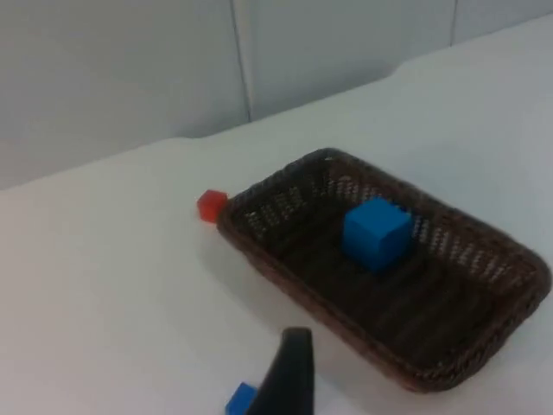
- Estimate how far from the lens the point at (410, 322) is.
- I'd estimate 50.6 centimetres.
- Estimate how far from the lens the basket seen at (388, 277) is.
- I'd estimate 54.9 centimetres.
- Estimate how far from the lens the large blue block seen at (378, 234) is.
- I'd estimate 51.9 centimetres.
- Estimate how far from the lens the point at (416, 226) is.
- I'd estimate 56.4 centimetres.
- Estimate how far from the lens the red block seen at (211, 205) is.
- I'd estimate 62.8 centimetres.
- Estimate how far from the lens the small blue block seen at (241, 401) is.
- I'd estimate 44.2 centimetres.
